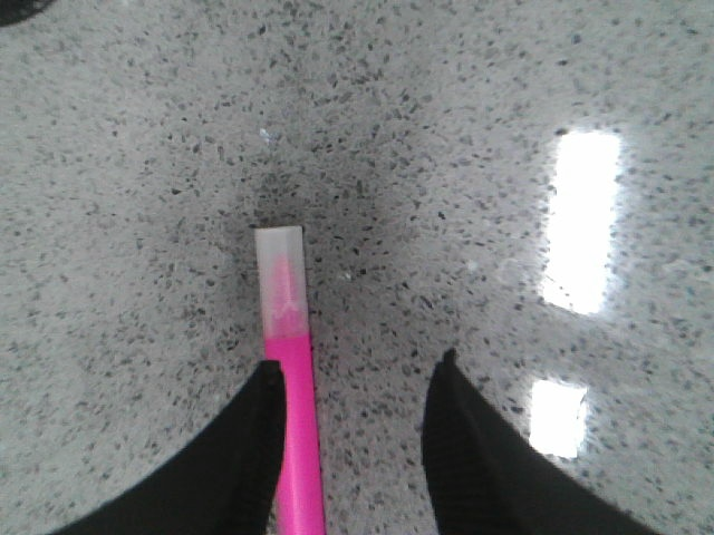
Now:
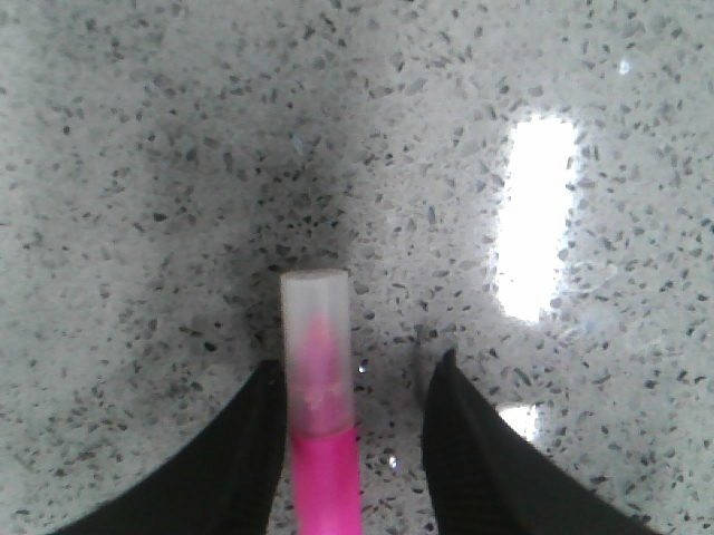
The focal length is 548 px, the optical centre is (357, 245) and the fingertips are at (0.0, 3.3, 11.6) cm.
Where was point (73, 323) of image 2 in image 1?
[118, 267]
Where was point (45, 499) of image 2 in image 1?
[98, 394]
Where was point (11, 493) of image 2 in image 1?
[75, 389]
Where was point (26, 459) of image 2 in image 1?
[85, 364]
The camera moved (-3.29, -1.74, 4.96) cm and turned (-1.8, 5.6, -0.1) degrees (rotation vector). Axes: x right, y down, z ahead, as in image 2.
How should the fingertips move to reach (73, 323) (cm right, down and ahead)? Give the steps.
Same point in image 1: (118, 267)
Lens distortion: small
Without the rotation = (118, 267) rotated by (1.8, -5.6, 0.1) degrees = (51, 250)
Parallax in y = 250 - 323 = -73 px
Pixels from centre = 250 - 245 = 5 px
Depth = (focal length × move down - pixels from centre × move ahead) / parallax = (548 × (-1.74) - 5 × 4.96) / (-73) = (-953.52 - 24.8) / (-73) = -978.32 / (-73) = 13.4 cm
Right of the camera = (x - centre x) × depth / focal length = (73 - 357) × 13.4 / 548 = -6.9 cm
Down from the camera = (y - centre y) × depth / focal length = (323 - 245) × 13.4 / 548 = 1.9 cm
Offset = (right, down, depth) - fingertips = (-6.9, 1.9, 13.4) - (0.0, 3.3, 11.6) = (-6.9, -1.4, 1.8) cm
Between the fingers? no
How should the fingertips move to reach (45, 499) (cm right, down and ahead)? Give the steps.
Same point in image 1: (98, 394)
Lens distortion: small
Without the rotation = (98, 394) rotated by (1.8, -5.6, 0.1) degrees = (31, 383)
Parallax in y = 383 - 499 = -116 px
Pixels from centre = 383 - 245 = 138 px
Depth = (focal length × move down - pixels from centre × move ahead) / parallax = (548 × (-1.74) - 138 × 4.96) / (-116) = (-953.52 - 684.48) / (-116) = -1638 / (-116) = 14.1 cm
Right of the camera = (x - centre x) × depth / focal length = (45 - 357) × 14.1 / 548 = -8.0 cm
Down from the camera = (y - centre y) × depth / focal length = (499 - 245) × 14.1 / 548 = 6.5 cm
Offset = (right, down, depth) - fingertips = (-8.0, 6.5, 14.1) - (0.0, 3.3, 11.6) = (-8.0, 3.2, 2.5) cm
Between the fingers? no
